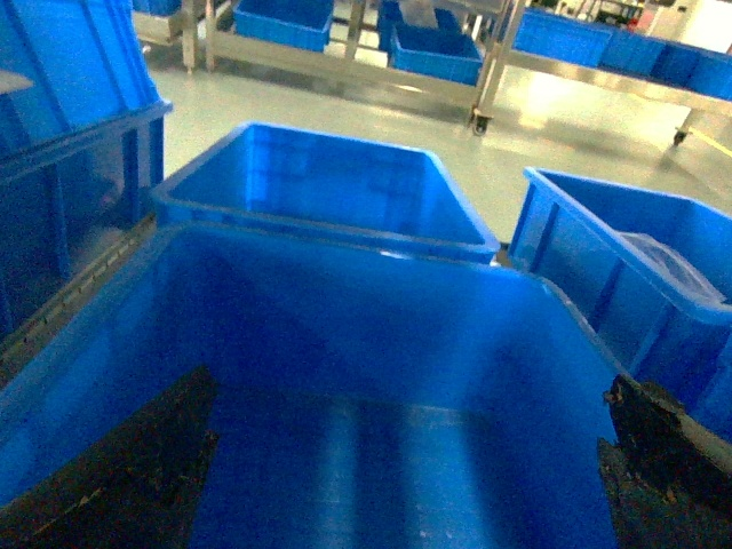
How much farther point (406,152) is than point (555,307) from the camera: 41 cm.
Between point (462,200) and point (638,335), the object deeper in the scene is point (462,200).
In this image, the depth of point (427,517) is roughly 37 cm.
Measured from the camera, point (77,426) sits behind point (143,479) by 15 cm.
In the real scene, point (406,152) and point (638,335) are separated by 47 cm, point to point.
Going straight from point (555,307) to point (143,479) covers 35 cm.
